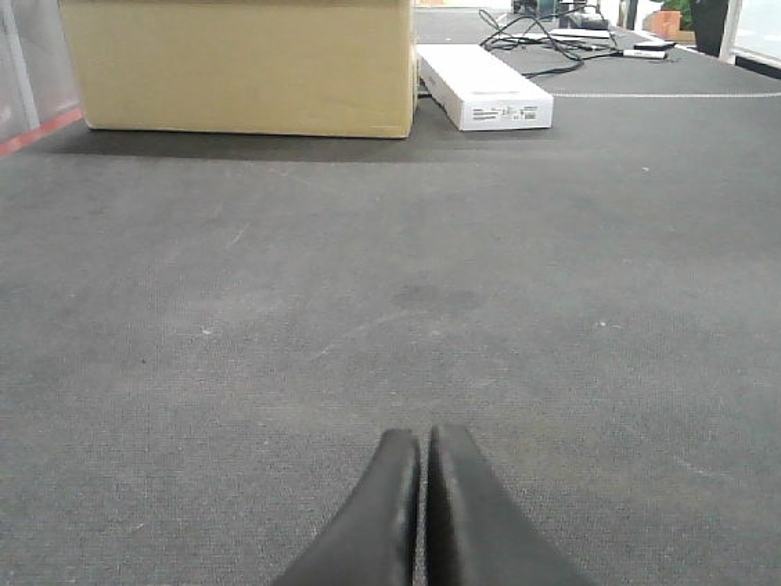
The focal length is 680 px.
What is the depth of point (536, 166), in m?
0.858
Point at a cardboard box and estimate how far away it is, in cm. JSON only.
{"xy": [321, 68], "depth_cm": 92.5}
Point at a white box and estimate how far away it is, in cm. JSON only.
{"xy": [481, 93], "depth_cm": 103.9}
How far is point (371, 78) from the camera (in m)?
0.931
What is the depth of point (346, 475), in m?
0.350
